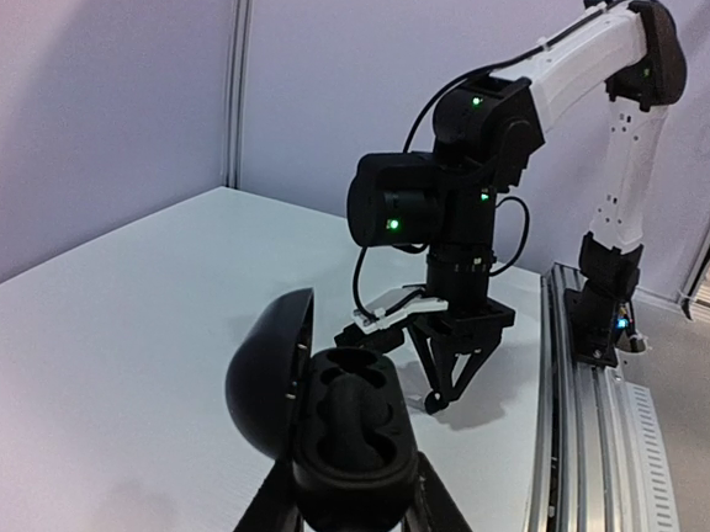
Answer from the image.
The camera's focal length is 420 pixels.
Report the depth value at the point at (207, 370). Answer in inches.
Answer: 16.0
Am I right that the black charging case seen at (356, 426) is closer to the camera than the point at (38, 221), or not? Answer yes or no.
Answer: yes
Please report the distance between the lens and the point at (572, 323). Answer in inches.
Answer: 21.9
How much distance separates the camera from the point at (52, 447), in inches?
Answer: 10.8
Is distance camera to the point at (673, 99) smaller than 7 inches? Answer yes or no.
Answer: no
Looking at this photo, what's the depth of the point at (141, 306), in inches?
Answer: 19.0
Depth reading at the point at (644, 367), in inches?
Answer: 19.2
